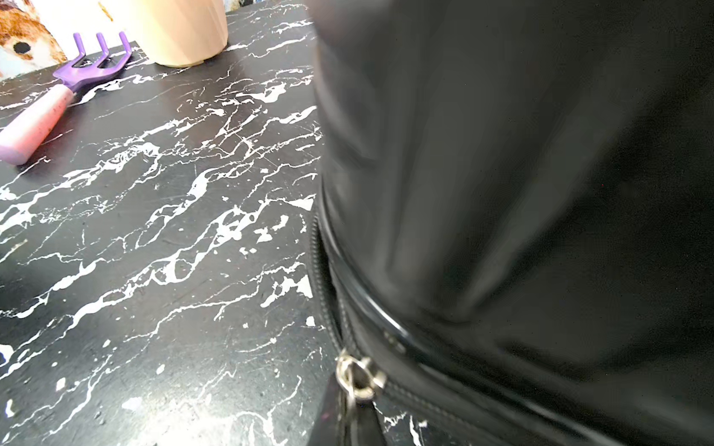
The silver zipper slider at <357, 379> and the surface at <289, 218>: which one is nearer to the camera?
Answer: It looks like the silver zipper slider at <357, 379> is nearer.
